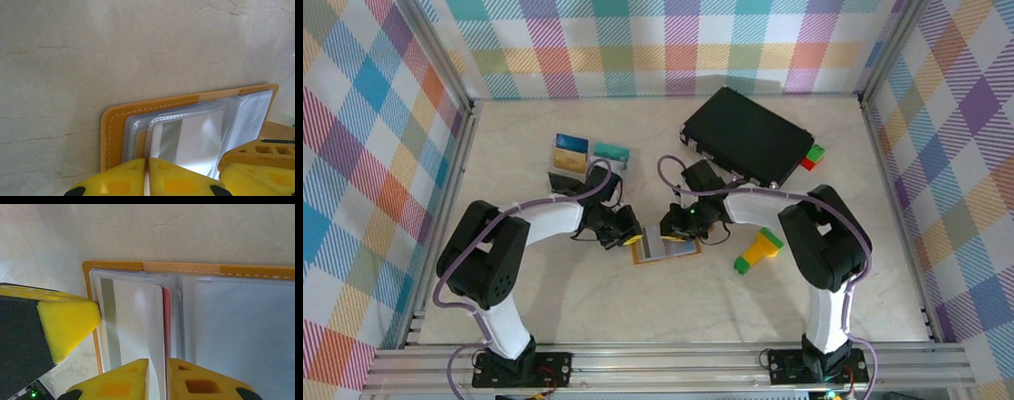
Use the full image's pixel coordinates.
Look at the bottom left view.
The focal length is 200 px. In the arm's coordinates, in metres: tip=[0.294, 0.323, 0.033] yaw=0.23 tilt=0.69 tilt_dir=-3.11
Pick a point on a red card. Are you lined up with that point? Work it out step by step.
Red card: pixel (167, 320)
Spot straight below the gripper: (177, 351)
Error right in the picture ≈ -0.006 m
Error up in the picture ≈ 0.017 m
Picture right, in the arm's axes = (cos(yaw), sin(yaw)) = (cos(0.23), sin(0.23)) = (0.974, 0.228)
Picture up, in the arm's axes = (-sin(yaw), cos(yaw)) = (-0.228, 0.974)
Move = error right × picture right + error up × picture up = -0.006 × (0.974, 0.228) + 0.017 × (-0.228, 0.974) = (-0.010, 0.015) m
New position = tip + move = (0.294, 0.323) + (-0.010, 0.015) = (0.284, 0.338) m
Length of the move = √((-0.010)² + 0.015²) = 0.018 m
Lined up (within 0.02 m)? 0.018 < 0.02, so yes
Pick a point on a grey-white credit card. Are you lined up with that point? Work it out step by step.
Grey-white credit card: pixel (132, 324)
Spot straight below the gripper: (177, 351)
Error right in the picture ≈ -0.035 m
Error up in the picture ≈ 0.005 m
Picture right, in the arm's axes = (cos(yaw), sin(yaw)) = (cos(0.23), sin(0.23)) = (0.974, 0.228)
Picture up, in the arm's axes = (-sin(yaw), cos(yaw)) = (-0.228, 0.974)
Move = error right × picture right + error up × picture up = -0.035 × (0.974, 0.228) + 0.005 × (-0.228, 0.974) = (-0.035, -0.003) m
New position = tip + move = (0.294, 0.323) + (-0.035, -0.003) = (0.259, 0.320) m
Length of the move = √((-0.035)² + (-0.003)²) = 0.035 m
Lined up (within 0.02 m)? 0.035 ≥ 0.02, so no
